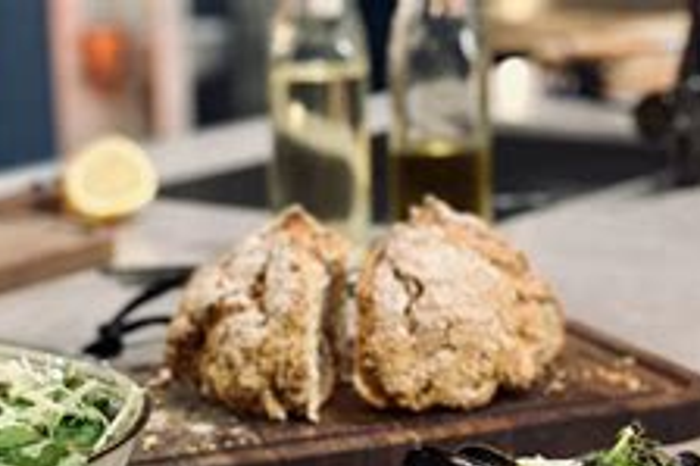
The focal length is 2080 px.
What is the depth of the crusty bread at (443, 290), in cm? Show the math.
Endpoints: (350, 322), (565, 322)
Actual size ≈ 14.9 cm
Size in pixels = 565 - 350 = 215 px
Distance from the camera = focal length × actual size / size in pixels = 2080 × 14.9 / 215 = 144.1 cm
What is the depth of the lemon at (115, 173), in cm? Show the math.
Endpoints: (60, 178), (158, 178)
Actual size ≈ 10.8 cm
Size in pixels = 158 - 60 = 98 px
Distance from the camera = focal length × actual size / size in pixels = 2080 × 10.8 / 98 = 229.2 cm
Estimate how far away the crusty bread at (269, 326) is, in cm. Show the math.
Endpoints: (288, 207), (286, 420)
Actual size ≈ 14.9 cm
Size in pixels = √((288 - 286)² + (420 - 207)²) = 213 px
Distance from the camera = focal length × actual size / size in pixels = 2080 × 14.9 / 213 = 145.5 cm
